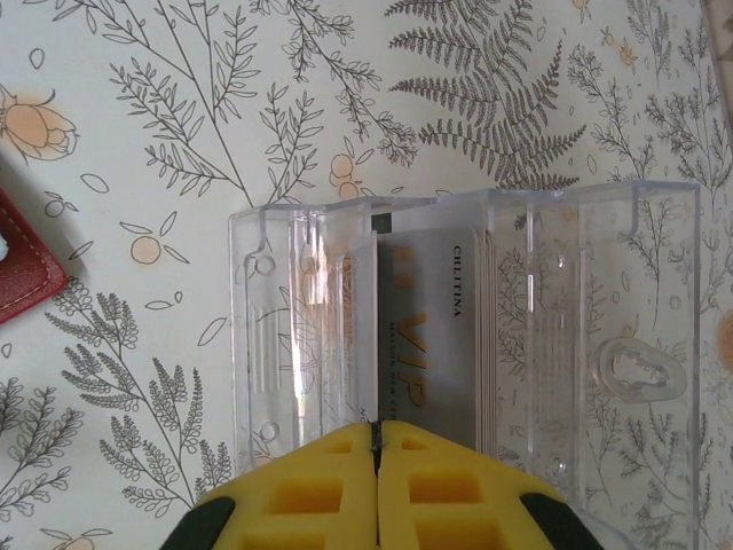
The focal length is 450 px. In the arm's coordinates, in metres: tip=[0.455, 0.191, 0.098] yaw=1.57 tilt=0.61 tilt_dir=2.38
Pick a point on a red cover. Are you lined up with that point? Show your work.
Red cover: at (31, 275)
Going straight down, the gripper lands at: (278, 369)
Gap right in the picture ~ -0.075 m
Gap up in the picture ~ 0.036 m
Picture right, in the arm's axes = (cos(yaw), sin(yaw)) = (cos(1.57), sin(1.57)) = (0.001, 1.000)
Picture up, in the arm's axes = (-sin(yaw), cos(yaw)) = (-1.000, 0.001)
Move = gap right * picture right + gap up * picture up = -0.075 * (0.001, 1.000) + 0.036 * (-1.000, 0.001) = (-0.036, -0.075) m
Goal = tip + move = (0.455, 0.191) + (-0.036, -0.075) = (0.419, 0.116) m
Distance to move = sqrt((-0.036)**2 + (-0.075)**2) = 0.083 m
Lined up (within 0.02 m)? 0.083 >= 0.02, so no
